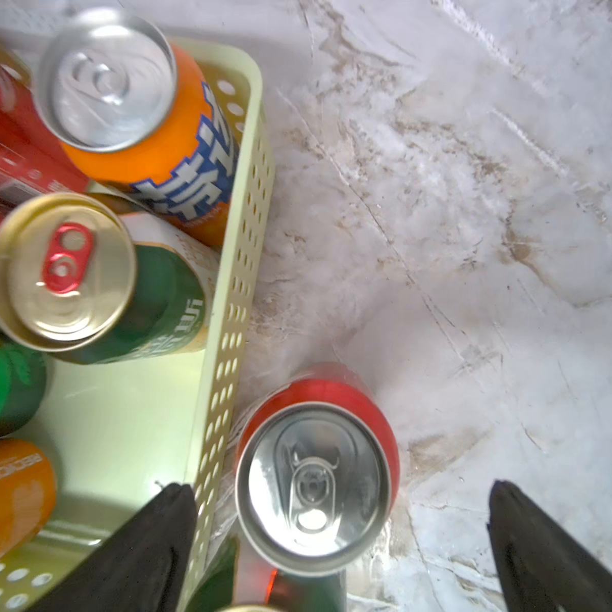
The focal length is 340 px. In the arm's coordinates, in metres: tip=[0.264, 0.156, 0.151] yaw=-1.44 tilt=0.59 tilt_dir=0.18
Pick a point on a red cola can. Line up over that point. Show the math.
Red cola can: pixel (320, 455)
Going straight down, the gripper lands at: (346, 466)
Error right in the image ≈ -0.010 m
Error up in the image ≈ 0.003 m
Image right, in the arm's axes = (cos(yaw), sin(yaw)) = (cos(-1.44), sin(-1.44)) = (0.130, -0.991)
Image up, in the arm's axes = (-sin(yaw), cos(yaw)) = (0.991, 0.130)
Move = error right × image right + error up × image up = -0.010 × (0.130, -0.991) + 0.003 × (0.991, 0.130) = (0.002, 0.010) m
New position = tip + move = (0.264, 0.156) + (0.002, 0.010) = (0.266, 0.166) m
Length of the move = √(0.002² + 0.010²) = 0.010 m
Lined up to begin with (within 0.02 m)? 0.010 < 0.02, so yes
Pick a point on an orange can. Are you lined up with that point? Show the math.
Orange can: pixel (126, 100)
Going straight down, the gripper lands at: (346, 466)
Error right in the image ≈ -0.084 m
Error up in the image ≈ 0.125 m
Image right, in the arm's axes = (cos(yaw), sin(yaw)) = (cos(-1.44), sin(-1.44)) = (0.130, -0.991)
Image up, in the arm's axes = (-sin(yaw), cos(yaw)) = (0.991, 0.130)
Move = error right × image right + error up × image up = -0.084 × (0.130, -0.991) + 0.125 × (0.991, 0.130) = (0.113, 0.099) m
New position = tip + move = (0.264, 0.156) + (0.113, 0.099) = (0.377, 0.255) m
Length of the move = √(0.113² + 0.099²) = 0.150 m
Lined up (within 0.02 m)? 0.150 ≥ 0.02, so no
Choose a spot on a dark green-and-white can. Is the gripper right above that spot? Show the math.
Dark green-and-white can: pixel (102, 281)
Going straight down, the gripper lands at: (346, 466)
Error right in the image ≈ -0.089 m
Error up in the image ≈ 0.060 m
Image right, in the arm's axes = (cos(yaw), sin(yaw)) = (cos(-1.44), sin(-1.44)) = (0.130, -0.991)
Image up, in the arm's axes = (-sin(yaw), cos(yaw)) = (0.991, 0.130)
Move = error right × image right + error up × image up = -0.089 × (0.130, -0.991) + 0.060 × (0.991, 0.130) = (0.048, 0.096) m
New position = tip + move = (0.264, 0.156) + (0.048, 0.096) = (0.312, 0.252) m
Length of the move = √(0.048² + 0.096²) = 0.107 m
Lined up (within 0.02 m)? 0.107 ≥ 0.02, so no
